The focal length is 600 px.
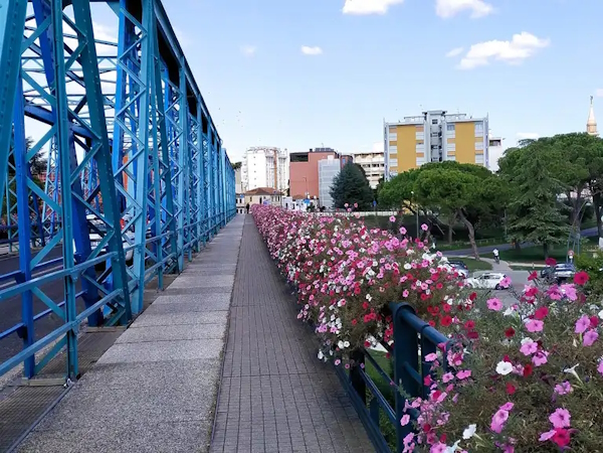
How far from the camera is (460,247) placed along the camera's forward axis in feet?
190

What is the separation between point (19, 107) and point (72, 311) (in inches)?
73.2

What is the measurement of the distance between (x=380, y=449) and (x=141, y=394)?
2.05 m

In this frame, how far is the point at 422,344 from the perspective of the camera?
9.11 feet

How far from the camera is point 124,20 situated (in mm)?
9008

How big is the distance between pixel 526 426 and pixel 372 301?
2.22 m

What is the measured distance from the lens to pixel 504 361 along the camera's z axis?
1707 millimetres

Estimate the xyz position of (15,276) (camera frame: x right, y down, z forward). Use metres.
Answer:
(-2.55, 0.44, 5.36)

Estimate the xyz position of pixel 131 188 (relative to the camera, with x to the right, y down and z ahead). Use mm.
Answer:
(-2954, -653, 10398)

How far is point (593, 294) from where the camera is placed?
2434 millimetres

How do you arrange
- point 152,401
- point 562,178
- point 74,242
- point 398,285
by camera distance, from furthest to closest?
point 562,178 > point 74,242 > point 152,401 > point 398,285

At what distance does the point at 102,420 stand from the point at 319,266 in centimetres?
249

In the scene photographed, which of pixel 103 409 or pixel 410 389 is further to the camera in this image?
pixel 103 409

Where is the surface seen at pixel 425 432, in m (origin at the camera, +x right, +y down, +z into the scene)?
(0.42, 0.70, 2.04)

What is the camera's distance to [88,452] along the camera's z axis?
11.8 feet

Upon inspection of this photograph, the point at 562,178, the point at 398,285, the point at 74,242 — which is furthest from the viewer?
the point at 562,178

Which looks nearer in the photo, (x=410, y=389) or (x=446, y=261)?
(x=410, y=389)

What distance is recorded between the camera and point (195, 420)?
13.5ft

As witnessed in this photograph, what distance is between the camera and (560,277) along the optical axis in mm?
2781

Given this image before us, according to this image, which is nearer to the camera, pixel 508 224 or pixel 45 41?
pixel 45 41

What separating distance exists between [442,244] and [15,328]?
189 ft

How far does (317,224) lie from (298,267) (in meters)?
0.95

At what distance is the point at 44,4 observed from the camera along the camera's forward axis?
5492mm
